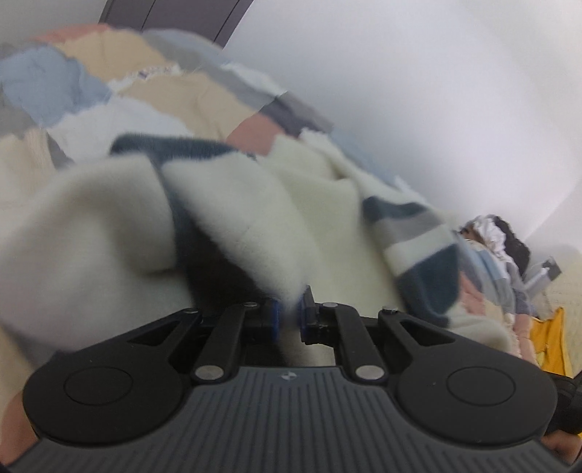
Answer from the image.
Checking the point at (466, 196) against the point at (111, 93), the one with less depth is the point at (111, 93).
Checking the point at (135, 401) against the point at (291, 52), the farther from the camera turns out to be the point at (291, 52).
The estimated distance from the point at (242, 42) to the point at (466, 196) is 1543 mm.
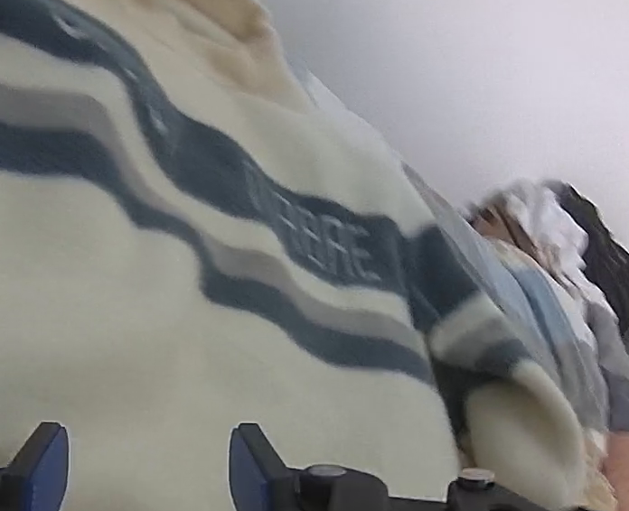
Checking the point at (219, 45) against the point at (108, 120), the one with less depth is the point at (108, 120).
Checking the point at (230, 10) against the point at (352, 333), the farther from the camera turns out to be the point at (230, 10).
The estimated distance from the point at (230, 10) to the point at (219, 45) is 49 mm.
